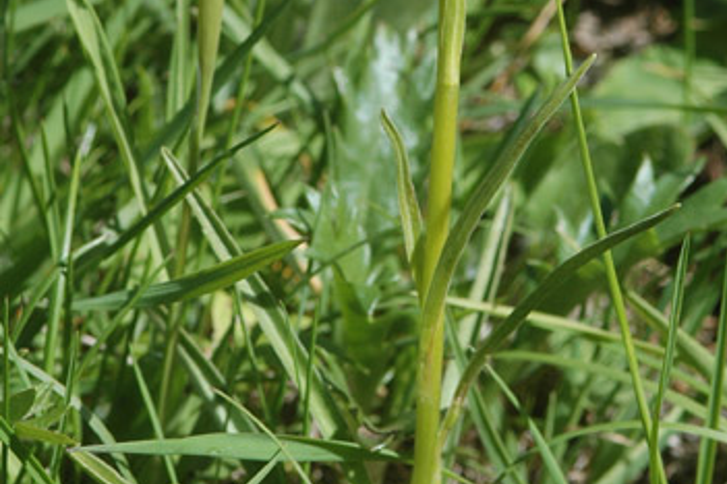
A string stretched from the broad green leaf at (245, 449) to the narrow green leaf at (96, 50) would measure 0.064 m.
In this image, the depth of the broad green leaf at (245, 449) is roughly 0.297 m.
For the broad green leaf at (245, 449), the width is 0.003 m.
Seen from the camera, the narrow green leaf at (96, 50) lies at a depth of 0.321 m.
